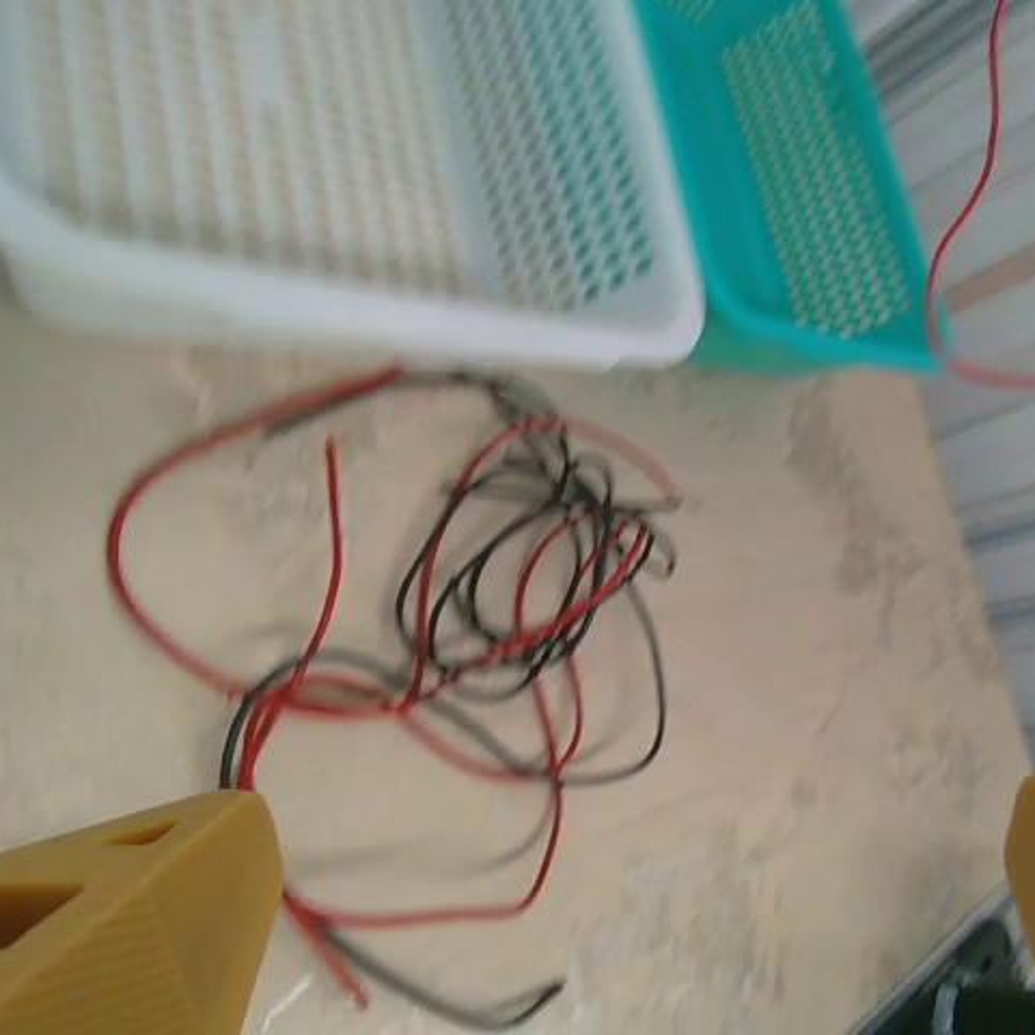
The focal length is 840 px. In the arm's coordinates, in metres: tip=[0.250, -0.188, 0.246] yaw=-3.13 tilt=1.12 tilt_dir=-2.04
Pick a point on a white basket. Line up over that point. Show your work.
White basket: pixel (436, 177)
Spot straight below the gripper: (90, 880)
Offset right in the picture ≈ 0.063 m
Offset up in the picture ≈ 0.319 m
Picture right, in the arm's axes = (cos(yaw), sin(yaw)) = (cos(-3.13), sin(-3.13)) = (-1.000, -0.012)
Picture up, in the arm's axes = (-sin(yaw), cos(yaw)) = (0.012, -1.000)
Move = offset right × picture right + offset up × picture up = 0.063 × (-1.000, -0.012) + 0.319 × (0.012, -1.000) = (-0.059, -0.320) m
Target = tip + move = (0.250, -0.188) + (-0.059, -0.320) = (0.191, -0.508) m
Distance to move = √((-0.059)² + (-0.320)²) = 0.325 m
Lined up before the move (within 0.02 m)? 0.325 ≥ 0.02, so no
